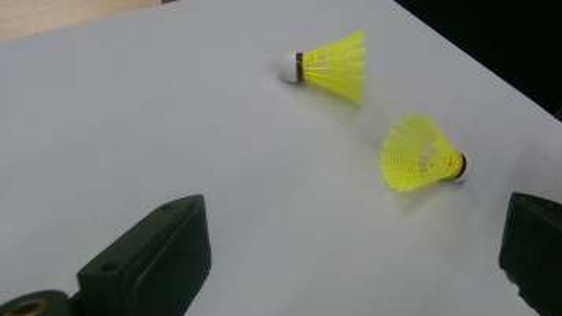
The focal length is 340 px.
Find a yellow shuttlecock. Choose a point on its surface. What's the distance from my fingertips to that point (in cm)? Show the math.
Where the fingertips would meet: pixel (350, 211), depth ≈ 11.4 cm
Yellow shuttlecock: pixel (329, 66), depth ≈ 31.2 cm
Forward = object depth - fingertip depth = 31.2 - 11.4 = 19.8 cm
Right of the fingertips ≈ -0.2 cm
Down from the fingertips ≈ -11.9 cm
Straight-line distance = sqrt(forward^2 + right^2 + down^2) = sqrt(19.8^2 + (-0.2)^2 + (-11.9)^2) = 23.1 cm
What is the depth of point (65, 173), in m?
0.226
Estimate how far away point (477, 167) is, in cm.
34.3
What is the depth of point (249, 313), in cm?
21.3
